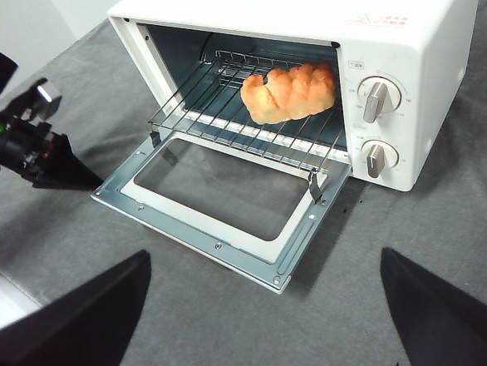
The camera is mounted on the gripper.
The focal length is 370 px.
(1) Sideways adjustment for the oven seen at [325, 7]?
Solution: Roughly 5.2 centimeters right for the oven seen at [325, 7].
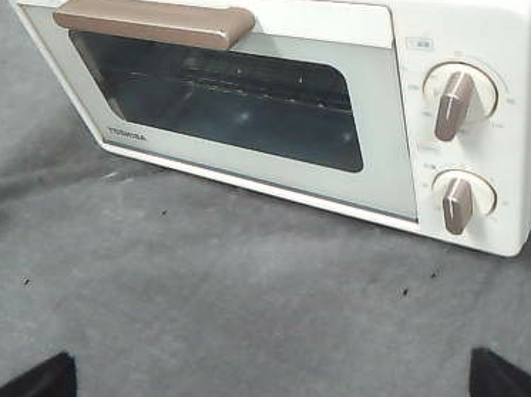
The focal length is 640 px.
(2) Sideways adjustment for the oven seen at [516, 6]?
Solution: Roughly 10.3 centimeters right for the oven seen at [516, 6].
